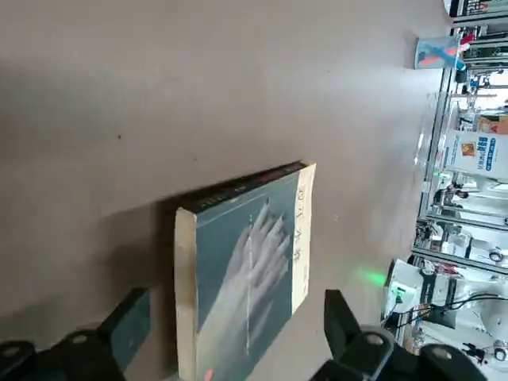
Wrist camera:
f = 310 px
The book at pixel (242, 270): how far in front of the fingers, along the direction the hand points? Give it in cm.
6cm.

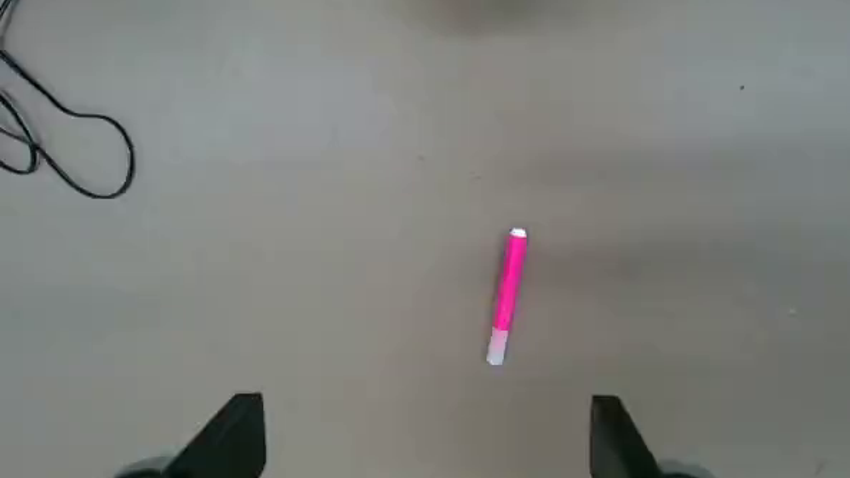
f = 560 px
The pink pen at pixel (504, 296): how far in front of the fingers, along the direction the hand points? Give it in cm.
36cm.

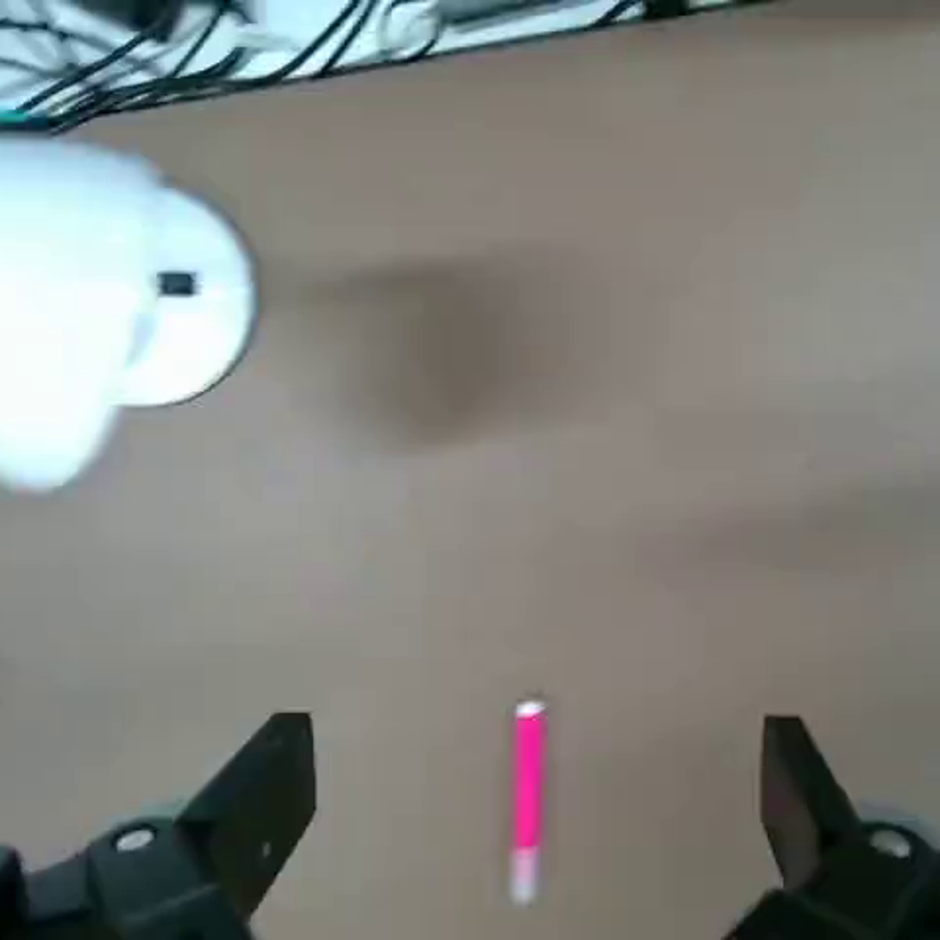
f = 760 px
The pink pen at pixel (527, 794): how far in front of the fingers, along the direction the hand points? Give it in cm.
32cm.

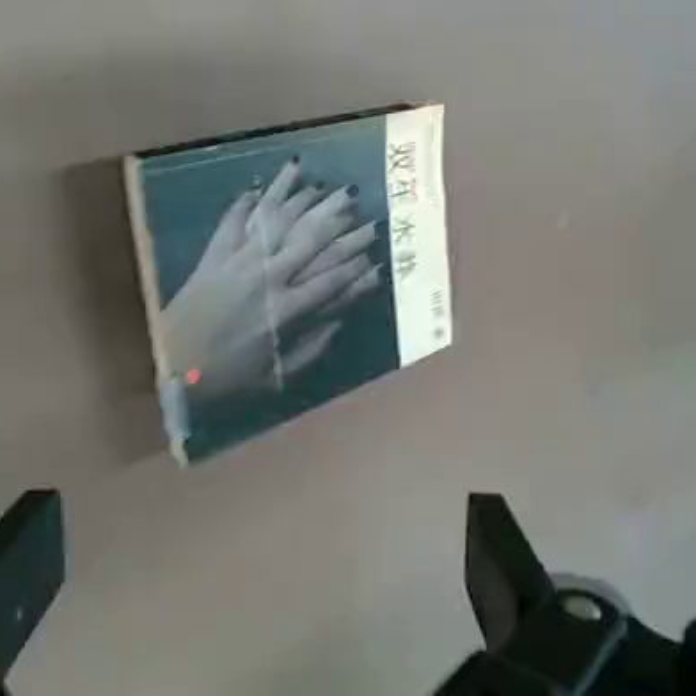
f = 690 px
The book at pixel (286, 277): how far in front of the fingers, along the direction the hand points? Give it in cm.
23cm.

